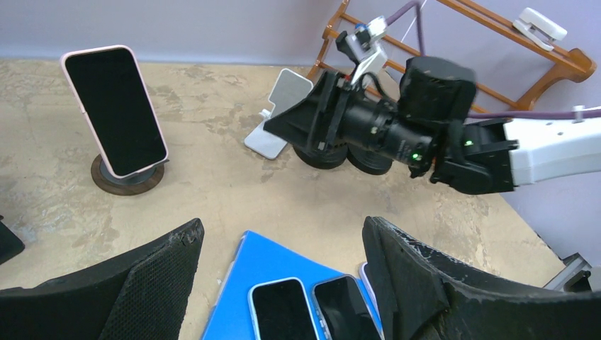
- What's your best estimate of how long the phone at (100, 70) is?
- about 14.9 centimetres
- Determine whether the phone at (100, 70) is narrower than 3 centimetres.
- no
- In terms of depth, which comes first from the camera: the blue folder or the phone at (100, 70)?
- the phone
